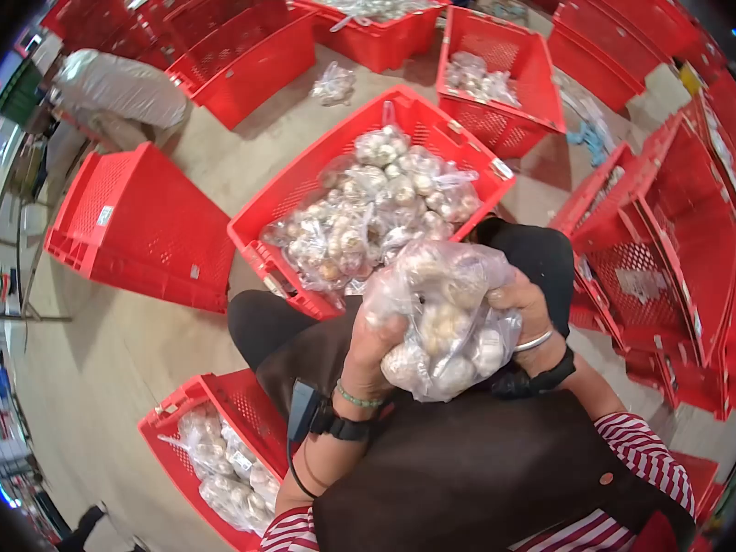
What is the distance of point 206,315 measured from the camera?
0.877 m

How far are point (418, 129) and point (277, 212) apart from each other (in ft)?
1.609

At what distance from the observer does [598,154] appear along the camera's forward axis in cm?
85.0

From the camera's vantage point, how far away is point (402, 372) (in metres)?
0.239

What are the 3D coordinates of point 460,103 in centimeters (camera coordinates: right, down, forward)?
(27.5, -52.1, 70.2)

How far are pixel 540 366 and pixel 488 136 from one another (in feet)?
2.907

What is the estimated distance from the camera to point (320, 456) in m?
0.273

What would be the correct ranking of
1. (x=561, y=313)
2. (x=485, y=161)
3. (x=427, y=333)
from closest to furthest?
(x=427, y=333), (x=561, y=313), (x=485, y=161)

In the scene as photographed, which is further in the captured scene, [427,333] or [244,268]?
[244,268]

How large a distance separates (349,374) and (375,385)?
3.2cm

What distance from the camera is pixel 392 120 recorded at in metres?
0.724

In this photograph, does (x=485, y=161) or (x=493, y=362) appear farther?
(x=485, y=161)

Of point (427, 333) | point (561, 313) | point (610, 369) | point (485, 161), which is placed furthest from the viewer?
point (610, 369)

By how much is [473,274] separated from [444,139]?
582 millimetres

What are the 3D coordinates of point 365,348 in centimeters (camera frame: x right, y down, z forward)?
(-0.2, 6.6, 25.2)

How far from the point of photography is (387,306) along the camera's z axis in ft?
0.798

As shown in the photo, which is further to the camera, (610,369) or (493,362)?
(610,369)

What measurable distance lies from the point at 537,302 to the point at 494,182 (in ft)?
1.632

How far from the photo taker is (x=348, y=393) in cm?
27.8

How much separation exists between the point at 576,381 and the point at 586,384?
0.017 metres

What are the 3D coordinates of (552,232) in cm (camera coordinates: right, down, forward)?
(37.1, -8.8, 47.7)

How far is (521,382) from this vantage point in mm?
284

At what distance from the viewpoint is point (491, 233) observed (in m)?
0.913
